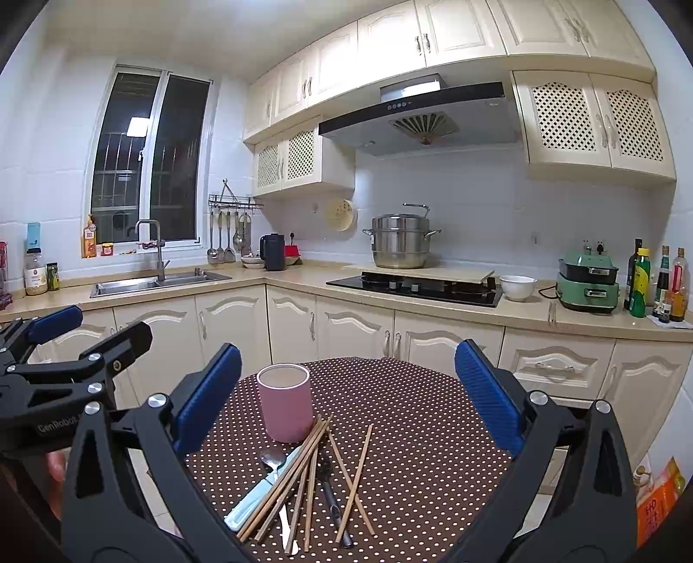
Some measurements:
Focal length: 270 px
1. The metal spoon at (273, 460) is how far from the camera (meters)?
about 0.288 metres
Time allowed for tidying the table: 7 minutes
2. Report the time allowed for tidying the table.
7 minutes
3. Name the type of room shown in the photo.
A kitchen
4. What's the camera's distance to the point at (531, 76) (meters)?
about 0.695 metres
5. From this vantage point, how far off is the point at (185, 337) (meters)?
about 1.073 metres
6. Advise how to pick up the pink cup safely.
Grip its sides gently and keep it upright
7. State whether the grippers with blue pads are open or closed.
Open
